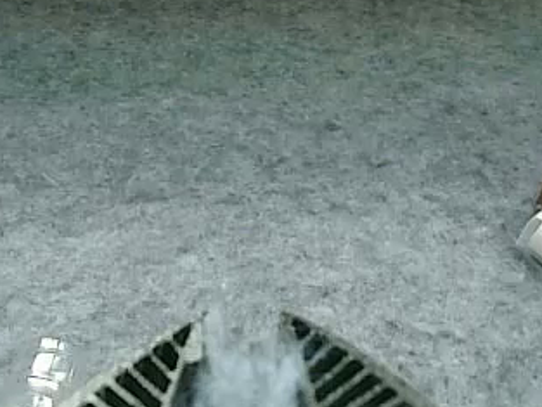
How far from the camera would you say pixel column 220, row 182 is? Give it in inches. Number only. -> 12
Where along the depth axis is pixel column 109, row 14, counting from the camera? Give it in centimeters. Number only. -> 40
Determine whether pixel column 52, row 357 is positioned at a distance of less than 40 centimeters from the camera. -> yes
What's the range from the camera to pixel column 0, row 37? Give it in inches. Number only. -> 14
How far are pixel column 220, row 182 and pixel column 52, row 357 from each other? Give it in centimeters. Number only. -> 11
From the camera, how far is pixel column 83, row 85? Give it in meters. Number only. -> 0.35
